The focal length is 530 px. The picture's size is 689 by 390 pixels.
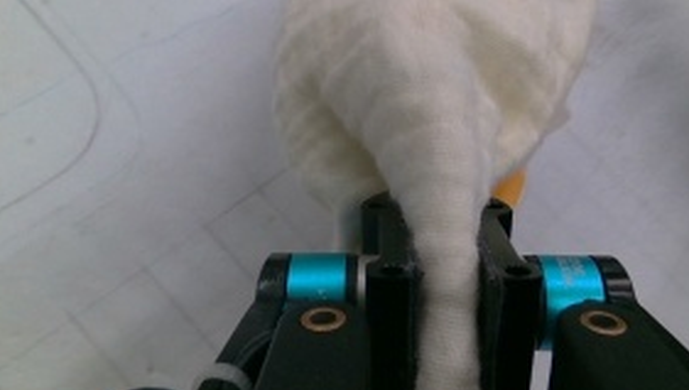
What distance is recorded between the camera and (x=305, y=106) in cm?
9.6

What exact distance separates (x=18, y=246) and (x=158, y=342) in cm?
4.1

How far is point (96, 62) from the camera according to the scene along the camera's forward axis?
6.54 inches

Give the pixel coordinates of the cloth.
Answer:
(437, 50)

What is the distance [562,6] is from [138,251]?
0.381 feet

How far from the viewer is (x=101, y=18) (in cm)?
17.4

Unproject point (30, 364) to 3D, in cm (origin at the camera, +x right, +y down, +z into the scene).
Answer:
(-7.1, 3.9, 12.4)

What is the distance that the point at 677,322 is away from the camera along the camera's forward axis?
0.609ft

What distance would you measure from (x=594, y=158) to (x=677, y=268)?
54 millimetres

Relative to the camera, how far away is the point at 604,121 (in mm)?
227

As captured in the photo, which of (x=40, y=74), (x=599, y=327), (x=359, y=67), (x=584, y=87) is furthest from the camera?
(x=584, y=87)

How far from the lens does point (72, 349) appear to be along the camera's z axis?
0.419 feet

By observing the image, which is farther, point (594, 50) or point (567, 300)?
point (594, 50)

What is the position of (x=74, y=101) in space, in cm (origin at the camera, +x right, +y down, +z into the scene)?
(-7.7, -2.7, 15.8)

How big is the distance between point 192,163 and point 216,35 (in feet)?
0.168

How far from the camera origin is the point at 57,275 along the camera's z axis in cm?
13.5

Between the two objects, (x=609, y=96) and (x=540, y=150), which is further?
(x=609, y=96)

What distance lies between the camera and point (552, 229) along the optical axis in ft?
0.620
